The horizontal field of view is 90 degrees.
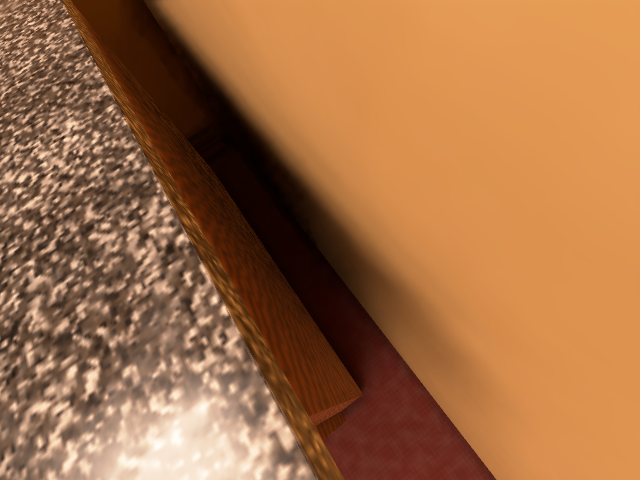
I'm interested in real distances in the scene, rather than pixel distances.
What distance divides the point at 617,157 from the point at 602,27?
31mm

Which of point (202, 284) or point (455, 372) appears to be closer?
point (202, 284)

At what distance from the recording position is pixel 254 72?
35.1cm

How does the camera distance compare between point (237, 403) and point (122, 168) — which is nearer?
point (237, 403)

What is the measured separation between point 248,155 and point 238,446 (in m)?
1.324

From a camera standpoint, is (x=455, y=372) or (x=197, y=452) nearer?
(x=197, y=452)

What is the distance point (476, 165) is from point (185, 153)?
945 millimetres

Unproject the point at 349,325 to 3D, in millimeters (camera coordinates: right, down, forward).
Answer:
(103, 298, 1109)

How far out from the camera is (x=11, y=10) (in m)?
0.414

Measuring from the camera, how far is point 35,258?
0.231 meters

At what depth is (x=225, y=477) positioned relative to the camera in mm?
151

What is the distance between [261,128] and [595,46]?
1.783 feet

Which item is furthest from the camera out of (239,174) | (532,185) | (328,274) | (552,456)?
(239,174)

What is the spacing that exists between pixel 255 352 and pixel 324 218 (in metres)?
0.425

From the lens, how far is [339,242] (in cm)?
61.5

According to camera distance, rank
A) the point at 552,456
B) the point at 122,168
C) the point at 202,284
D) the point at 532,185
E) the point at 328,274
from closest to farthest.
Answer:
the point at 532,185
the point at 202,284
the point at 122,168
the point at 552,456
the point at 328,274

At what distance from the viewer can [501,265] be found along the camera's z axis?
159mm

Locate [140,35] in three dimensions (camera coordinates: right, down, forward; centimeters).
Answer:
(-61.8, -70.4, 109.8)

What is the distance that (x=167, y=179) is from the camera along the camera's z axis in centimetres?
26.5

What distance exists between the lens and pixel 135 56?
3.717 feet

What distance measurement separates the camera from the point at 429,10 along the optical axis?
10.1cm

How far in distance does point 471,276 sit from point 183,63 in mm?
1406

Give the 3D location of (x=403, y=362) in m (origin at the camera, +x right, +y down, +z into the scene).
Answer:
(0.269, 0.395, 1.028)
